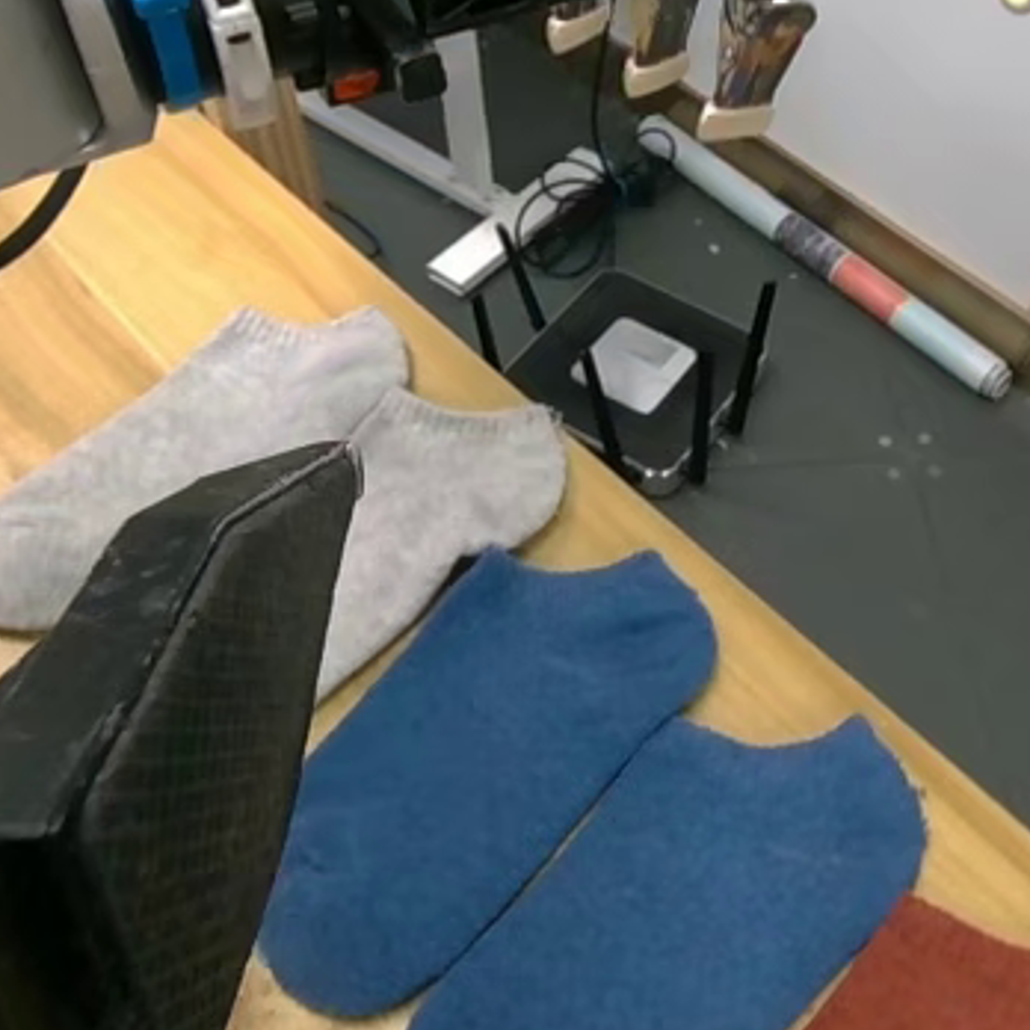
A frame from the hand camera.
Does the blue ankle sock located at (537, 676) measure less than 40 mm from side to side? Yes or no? no
